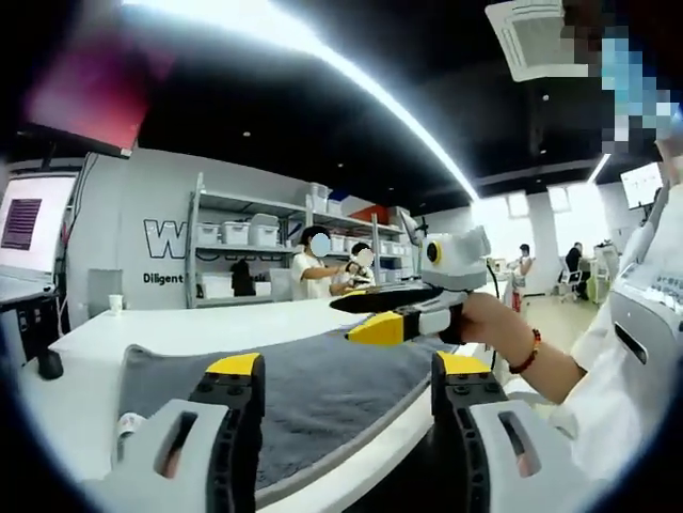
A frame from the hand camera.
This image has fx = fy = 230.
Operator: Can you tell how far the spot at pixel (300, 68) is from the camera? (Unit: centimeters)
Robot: 161.1 cm, roughly.
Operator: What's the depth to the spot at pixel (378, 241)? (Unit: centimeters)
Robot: The depth is 413.0 cm.
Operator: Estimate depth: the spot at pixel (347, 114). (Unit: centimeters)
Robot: Roughly 241.1 cm from the viewpoint.
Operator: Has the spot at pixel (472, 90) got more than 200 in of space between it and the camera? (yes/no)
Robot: No.
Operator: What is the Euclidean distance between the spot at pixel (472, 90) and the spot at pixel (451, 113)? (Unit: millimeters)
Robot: Approximately 528 mm.
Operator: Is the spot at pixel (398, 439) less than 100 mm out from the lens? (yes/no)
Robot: No.
